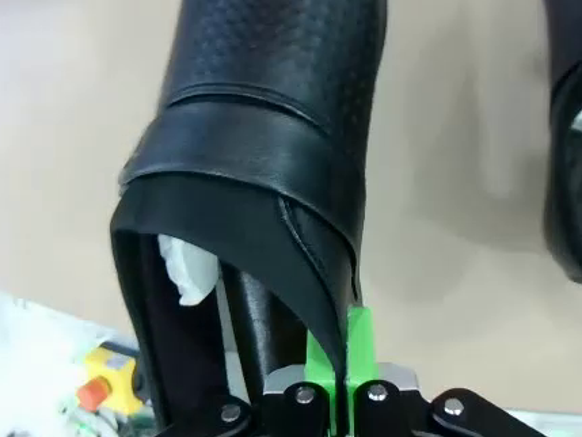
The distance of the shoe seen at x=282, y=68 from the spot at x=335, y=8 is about 2.6 centimetres.
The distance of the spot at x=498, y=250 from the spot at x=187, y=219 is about 27.3 centimetres.
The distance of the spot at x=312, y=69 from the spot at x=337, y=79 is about 0.8 centimetres.
